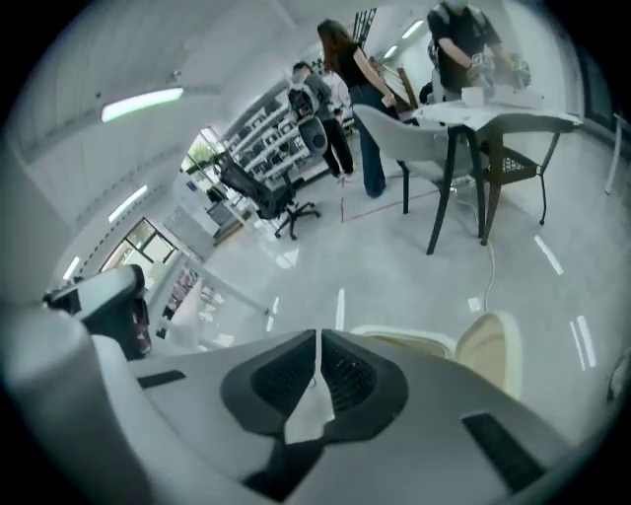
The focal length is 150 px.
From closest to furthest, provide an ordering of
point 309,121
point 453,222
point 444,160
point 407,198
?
point 444,160
point 453,222
point 407,198
point 309,121

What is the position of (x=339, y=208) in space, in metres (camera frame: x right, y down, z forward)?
(0.238, -0.527, 1.591)

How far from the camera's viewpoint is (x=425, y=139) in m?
0.36

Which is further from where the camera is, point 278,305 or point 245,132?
point 245,132

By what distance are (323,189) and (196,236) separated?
14.838 ft

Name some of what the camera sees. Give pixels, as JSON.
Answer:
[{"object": "raised lid", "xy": [485, 347]}]

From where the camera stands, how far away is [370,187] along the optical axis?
4.437 feet

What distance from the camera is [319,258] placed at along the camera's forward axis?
1230 mm

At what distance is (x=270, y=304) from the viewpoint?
119.6 cm

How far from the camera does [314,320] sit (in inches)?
34.85

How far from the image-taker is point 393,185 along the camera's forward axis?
4.406ft

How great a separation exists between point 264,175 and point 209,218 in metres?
3.36

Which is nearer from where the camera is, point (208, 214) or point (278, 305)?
point (278, 305)

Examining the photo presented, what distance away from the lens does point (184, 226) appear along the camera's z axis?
12.402 ft

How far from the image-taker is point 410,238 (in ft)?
2.89

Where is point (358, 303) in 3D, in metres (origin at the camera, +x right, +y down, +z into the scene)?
(0.228, 0.267, 0.805)

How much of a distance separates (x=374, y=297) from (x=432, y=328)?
0.33 meters

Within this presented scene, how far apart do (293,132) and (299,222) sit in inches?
67.79
